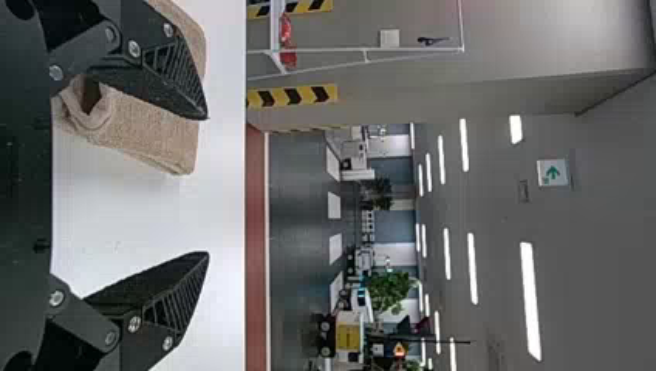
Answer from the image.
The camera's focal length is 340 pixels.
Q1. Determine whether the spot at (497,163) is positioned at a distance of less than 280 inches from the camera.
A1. yes

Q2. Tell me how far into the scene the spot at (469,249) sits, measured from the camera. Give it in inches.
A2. about 245.0 inches

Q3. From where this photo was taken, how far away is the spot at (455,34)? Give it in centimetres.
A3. about 216.6 centimetres

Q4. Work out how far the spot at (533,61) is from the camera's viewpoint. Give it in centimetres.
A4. about 205.9 centimetres

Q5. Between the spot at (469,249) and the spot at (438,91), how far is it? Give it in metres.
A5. about 4.748 metres

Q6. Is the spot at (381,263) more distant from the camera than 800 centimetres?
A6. yes

